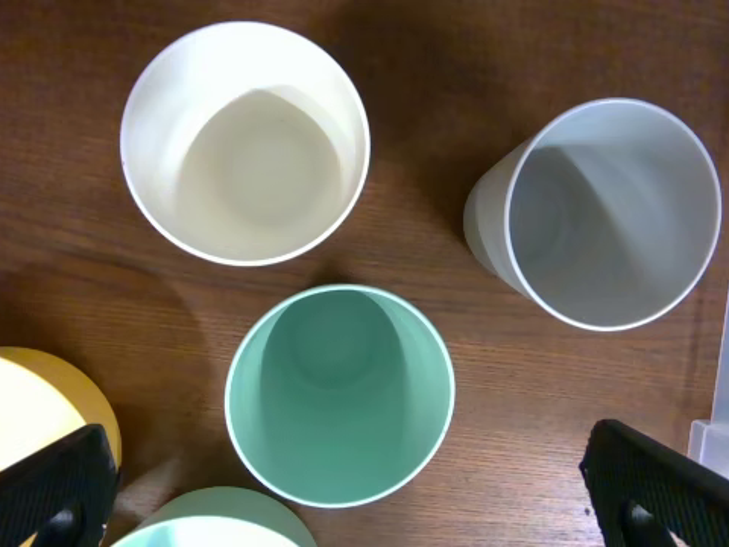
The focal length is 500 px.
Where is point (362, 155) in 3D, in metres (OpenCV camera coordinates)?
(-0.001, -0.037, 0.157)

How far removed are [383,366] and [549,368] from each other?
3.51 inches

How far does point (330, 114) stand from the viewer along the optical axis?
7.33 inches

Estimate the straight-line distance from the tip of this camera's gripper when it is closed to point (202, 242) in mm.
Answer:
100

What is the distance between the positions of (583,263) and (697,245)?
57 mm

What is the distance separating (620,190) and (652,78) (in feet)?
0.27

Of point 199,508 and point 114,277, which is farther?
point 114,277

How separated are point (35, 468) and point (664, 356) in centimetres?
28.3

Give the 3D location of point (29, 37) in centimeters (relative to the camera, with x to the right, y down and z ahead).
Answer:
(-15.5, -11.0, 22.4)

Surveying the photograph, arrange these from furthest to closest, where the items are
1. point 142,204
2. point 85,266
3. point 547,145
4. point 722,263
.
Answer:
1. point 722,263
2. point 85,266
3. point 547,145
4. point 142,204

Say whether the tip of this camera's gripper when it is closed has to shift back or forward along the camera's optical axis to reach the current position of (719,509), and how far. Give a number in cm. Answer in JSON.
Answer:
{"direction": "back", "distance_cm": 3.2}

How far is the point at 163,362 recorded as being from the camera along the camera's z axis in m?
0.24

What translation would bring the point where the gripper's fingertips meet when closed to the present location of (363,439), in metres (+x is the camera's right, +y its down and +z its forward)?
(0.002, 0.035, 0.110)

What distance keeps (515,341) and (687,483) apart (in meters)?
0.19

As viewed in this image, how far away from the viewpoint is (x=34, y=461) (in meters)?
0.07

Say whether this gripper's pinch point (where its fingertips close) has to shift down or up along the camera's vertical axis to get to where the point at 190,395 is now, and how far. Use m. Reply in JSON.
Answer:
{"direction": "down", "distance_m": 0.027}

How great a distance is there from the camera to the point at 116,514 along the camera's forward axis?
0.25 m

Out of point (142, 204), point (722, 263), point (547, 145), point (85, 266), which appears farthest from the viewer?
point (722, 263)

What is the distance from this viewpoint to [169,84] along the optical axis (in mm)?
159

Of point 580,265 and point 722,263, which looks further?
point 722,263

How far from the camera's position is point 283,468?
17.6 centimetres

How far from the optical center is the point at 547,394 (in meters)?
0.26

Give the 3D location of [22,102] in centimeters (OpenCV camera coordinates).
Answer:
(-16.1, -8.0, 22.6)

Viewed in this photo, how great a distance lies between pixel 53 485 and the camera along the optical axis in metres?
0.07

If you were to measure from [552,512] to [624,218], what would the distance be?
163mm

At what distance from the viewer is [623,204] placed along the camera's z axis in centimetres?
21.1

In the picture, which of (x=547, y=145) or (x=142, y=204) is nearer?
(x=142, y=204)
